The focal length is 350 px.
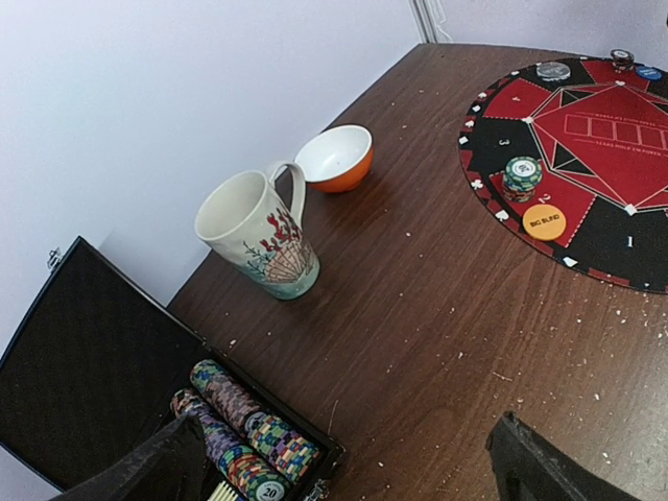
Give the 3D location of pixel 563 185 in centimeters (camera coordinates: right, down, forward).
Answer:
(25.5, -8.7, 35.0)

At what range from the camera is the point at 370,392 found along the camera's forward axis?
0.314 m

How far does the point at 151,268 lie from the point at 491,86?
0.629 m

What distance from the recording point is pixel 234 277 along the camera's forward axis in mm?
489

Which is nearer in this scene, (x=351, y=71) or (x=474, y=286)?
(x=474, y=286)

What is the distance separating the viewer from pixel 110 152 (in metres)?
0.391

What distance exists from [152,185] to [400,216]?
35.3cm

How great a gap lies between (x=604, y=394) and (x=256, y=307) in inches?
15.59

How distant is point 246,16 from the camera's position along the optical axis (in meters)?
0.447

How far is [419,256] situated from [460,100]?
0.313m

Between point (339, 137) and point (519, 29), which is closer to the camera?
point (339, 137)

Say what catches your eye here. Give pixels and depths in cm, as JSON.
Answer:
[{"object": "orange disc", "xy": [544, 221], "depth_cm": 33.5}, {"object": "black case", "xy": [95, 386], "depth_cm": 32.5}]

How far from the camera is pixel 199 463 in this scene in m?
0.090

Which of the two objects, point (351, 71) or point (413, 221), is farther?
point (351, 71)

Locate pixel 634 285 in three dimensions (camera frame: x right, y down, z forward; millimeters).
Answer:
(275, 24, 255)

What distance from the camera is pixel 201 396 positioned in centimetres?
34.4

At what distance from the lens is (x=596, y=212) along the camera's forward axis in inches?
12.33

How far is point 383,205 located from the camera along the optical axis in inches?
17.70
